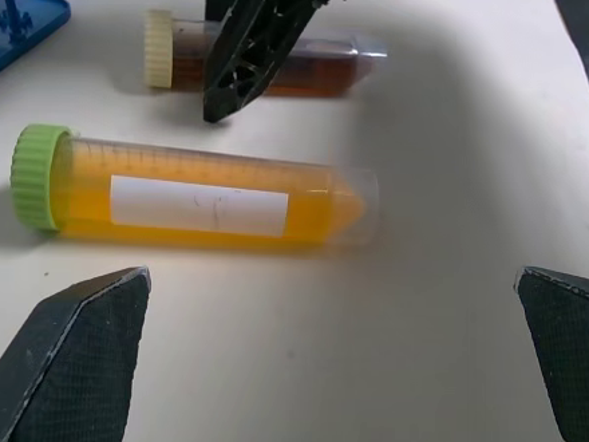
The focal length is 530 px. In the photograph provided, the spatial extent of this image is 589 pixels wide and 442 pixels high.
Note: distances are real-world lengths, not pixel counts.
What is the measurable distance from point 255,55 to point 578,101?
0.691 feet

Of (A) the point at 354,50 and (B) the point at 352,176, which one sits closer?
(B) the point at 352,176

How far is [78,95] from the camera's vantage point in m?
0.240

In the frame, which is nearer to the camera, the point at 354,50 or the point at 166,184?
the point at 166,184

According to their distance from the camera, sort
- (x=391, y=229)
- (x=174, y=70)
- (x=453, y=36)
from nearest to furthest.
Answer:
(x=391, y=229) < (x=174, y=70) < (x=453, y=36)

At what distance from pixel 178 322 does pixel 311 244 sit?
0.057 metres

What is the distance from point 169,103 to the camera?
24.6 centimetres

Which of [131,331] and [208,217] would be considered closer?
[131,331]

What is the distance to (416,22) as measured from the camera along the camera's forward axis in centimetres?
37.0

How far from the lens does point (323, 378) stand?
150mm

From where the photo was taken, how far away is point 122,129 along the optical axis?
8.88 inches

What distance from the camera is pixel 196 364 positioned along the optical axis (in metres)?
0.147

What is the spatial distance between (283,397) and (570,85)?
0.960 ft

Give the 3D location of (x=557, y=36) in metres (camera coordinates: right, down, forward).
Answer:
(0.194, -0.136, 0.395)

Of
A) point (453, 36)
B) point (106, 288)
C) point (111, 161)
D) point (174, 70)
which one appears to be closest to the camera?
point (106, 288)

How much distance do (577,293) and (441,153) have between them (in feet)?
0.571

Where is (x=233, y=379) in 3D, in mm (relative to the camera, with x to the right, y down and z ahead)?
(-17, 44, 146)

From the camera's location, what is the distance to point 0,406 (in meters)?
0.057

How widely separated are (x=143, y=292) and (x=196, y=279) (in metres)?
0.075

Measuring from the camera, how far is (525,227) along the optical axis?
8.54 inches

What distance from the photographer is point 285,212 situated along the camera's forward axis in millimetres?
177

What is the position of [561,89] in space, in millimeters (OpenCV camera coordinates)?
(164, -81, 327)

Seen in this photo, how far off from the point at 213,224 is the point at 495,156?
0.151 m
